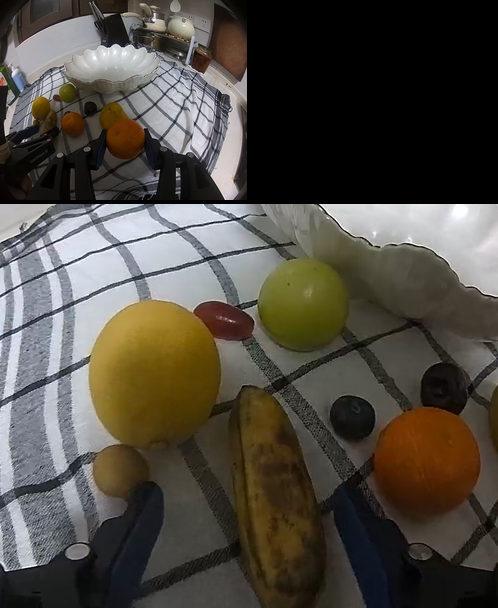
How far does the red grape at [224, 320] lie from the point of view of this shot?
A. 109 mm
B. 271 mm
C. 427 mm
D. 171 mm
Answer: D
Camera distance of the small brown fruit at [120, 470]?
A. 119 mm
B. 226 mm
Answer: A
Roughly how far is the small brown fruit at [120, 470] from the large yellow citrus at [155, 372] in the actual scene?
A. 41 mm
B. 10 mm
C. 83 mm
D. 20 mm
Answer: A
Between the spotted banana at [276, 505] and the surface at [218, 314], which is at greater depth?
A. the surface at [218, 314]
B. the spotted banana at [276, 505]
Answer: A
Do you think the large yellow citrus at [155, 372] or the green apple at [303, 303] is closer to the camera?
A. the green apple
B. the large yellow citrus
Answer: B
